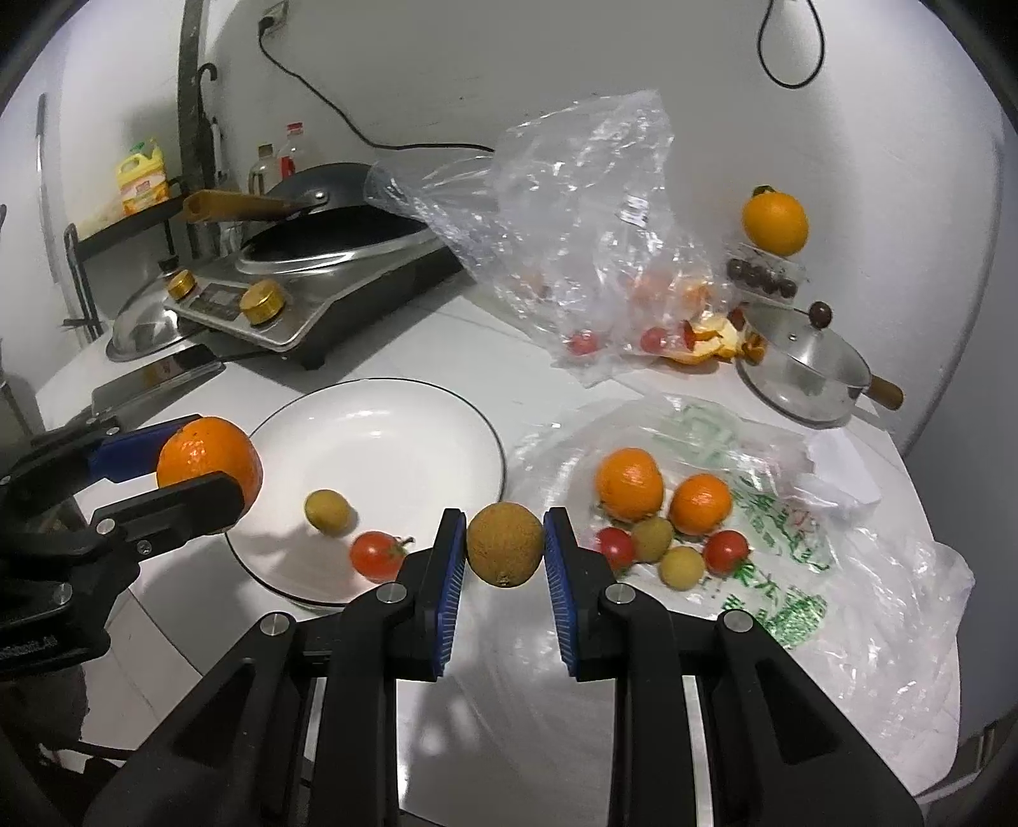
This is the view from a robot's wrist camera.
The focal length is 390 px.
How wide is the orange at pixel (630, 486), for grasping purposes? (Unit: mm)
Answer:
Approx. 38 millimeters
In this picture, how far from the camera is the orange at pixel (630, 486)? (Unit: mm)
Answer:
Approx. 205 millimeters
Between the yellow fruit at pixel (775, 225) and the small brown-yellow fruit at pixel (503, 535), which is further from where the shot was taken?
Answer:
The yellow fruit
